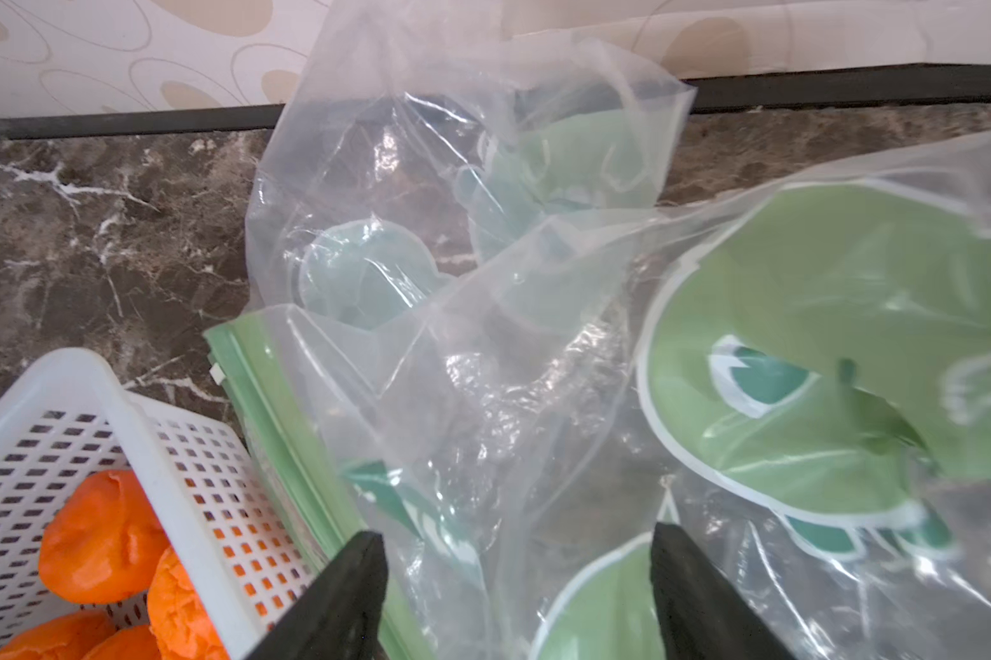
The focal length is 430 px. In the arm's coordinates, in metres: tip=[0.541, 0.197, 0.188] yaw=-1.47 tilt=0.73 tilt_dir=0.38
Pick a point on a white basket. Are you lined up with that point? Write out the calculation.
White basket: pixel (68, 427)
Spot straight below the gripper: (585, 469)
Offset right in the image ≈ -0.284 m
Offset up in the image ≈ 0.019 m
Image right, in the arm's axes = (cos(yaw), sin(yaw)) = (cos(-1.47), sin(-1.47)) = (0.101, -0.995)
Image up, in the arm's axes = (-sin(yaw), cos(yaw)) = (0.995, 0.101)
Move = offset right × image right + offset up × image up = -0.284 × (0.101, -0.995) + 0.019 × (0.995, 0.101) = (-0.010, 0.284) m
Target = tip + move = (0.541, 0.197) + (-0.010, 0.284) = (0.531, 0.481) m
Length of the move = √((-0.010)² + 0.284²) = 0.284 m
Lined up (within 0.02 m)? 0.284 ≥ 0.02, so no
